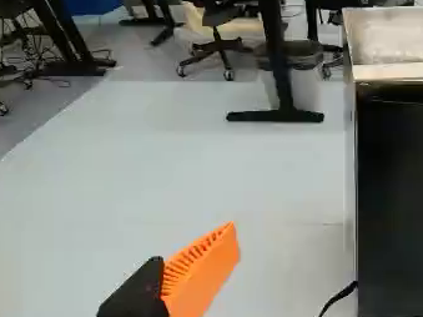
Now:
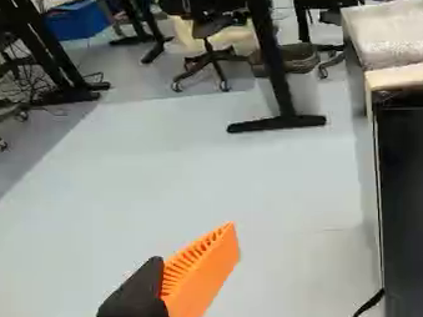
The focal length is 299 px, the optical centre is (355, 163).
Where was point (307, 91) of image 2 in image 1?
[308, 88]
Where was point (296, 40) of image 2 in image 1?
[303, 38]
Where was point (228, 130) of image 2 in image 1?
[228, 118]
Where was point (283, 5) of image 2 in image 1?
[295, 3]
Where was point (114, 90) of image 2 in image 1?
[120, 68]
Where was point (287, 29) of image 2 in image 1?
[296, 26]
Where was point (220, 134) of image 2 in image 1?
[219, 121]
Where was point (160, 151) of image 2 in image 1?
[158, 131]
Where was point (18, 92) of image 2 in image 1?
[24, 61]
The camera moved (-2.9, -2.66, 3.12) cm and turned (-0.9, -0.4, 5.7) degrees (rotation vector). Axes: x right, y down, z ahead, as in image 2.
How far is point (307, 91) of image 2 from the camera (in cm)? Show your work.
Same point in image 1: (308, 88)
Lens distortion: small
Without the rotation = (308, 88) rotated by (0.9, 0.4, -5.7) degrees = (302, 88)
Shift in x = 302 - 307 = -5 px, too small to triangulate
Depth by eye ≈ 163.5 cm
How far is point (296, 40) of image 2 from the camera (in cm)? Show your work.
Same point in image 1: (303, 38)
Lens distortion: small
Without the rotation = (303, 38) rotated by (0.9, 0.4, -5.7) degrees = (292, 38)
Shift in x = 292 - 296 = -4 px, too small to triangulate
Depth by eye ≈ 262.8 cm
